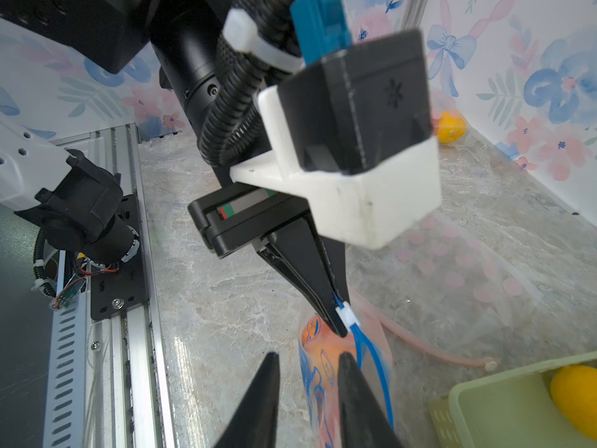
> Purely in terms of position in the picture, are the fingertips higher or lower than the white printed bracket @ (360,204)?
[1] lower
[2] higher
1
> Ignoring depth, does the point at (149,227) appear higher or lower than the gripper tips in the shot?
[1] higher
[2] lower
1
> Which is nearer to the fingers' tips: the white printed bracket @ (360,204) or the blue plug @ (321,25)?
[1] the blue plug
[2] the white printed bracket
2
